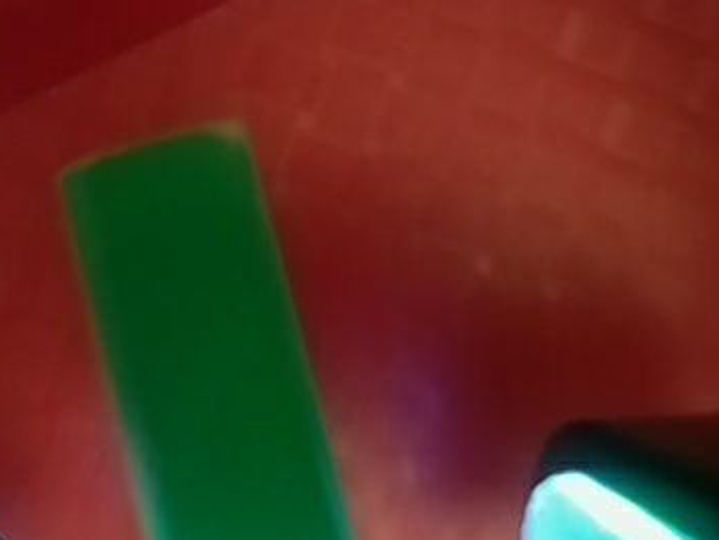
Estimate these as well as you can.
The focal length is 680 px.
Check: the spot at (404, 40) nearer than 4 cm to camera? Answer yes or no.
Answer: no
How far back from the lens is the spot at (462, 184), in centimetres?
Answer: 7.8 cm or so.
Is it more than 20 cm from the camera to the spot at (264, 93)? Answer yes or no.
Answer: no
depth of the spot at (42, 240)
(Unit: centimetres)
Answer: 7.2 cm, roughly.
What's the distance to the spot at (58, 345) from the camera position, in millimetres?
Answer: Roughly 72 mm from the viewpoint.
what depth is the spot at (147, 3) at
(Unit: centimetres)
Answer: Approximately 7.2 cm.
